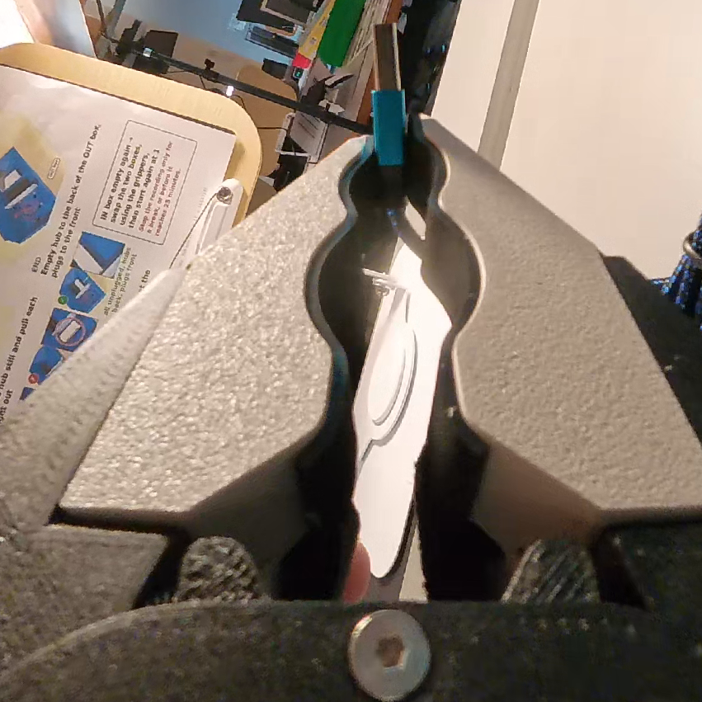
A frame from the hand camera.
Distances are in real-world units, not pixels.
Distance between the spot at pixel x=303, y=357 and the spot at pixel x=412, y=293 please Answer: 433 millimeters.
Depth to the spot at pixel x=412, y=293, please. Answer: 510 millimeters.
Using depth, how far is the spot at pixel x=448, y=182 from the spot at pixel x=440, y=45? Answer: 4069 millimeters.
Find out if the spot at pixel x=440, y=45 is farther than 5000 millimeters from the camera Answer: No.
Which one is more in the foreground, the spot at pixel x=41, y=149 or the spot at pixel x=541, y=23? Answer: The spot at pixel x=541, y=23.
